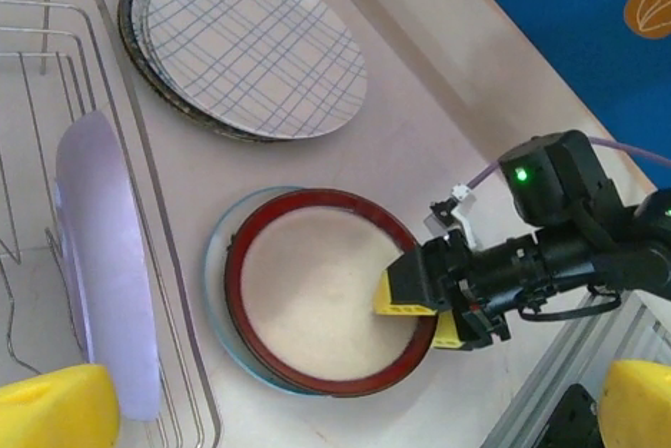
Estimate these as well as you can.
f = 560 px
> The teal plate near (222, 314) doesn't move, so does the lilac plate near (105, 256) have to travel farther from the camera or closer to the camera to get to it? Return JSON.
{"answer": "farther"}
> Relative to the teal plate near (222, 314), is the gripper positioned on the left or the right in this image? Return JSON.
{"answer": "right"}
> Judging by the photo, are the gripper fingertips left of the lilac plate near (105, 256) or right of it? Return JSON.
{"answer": "right"}
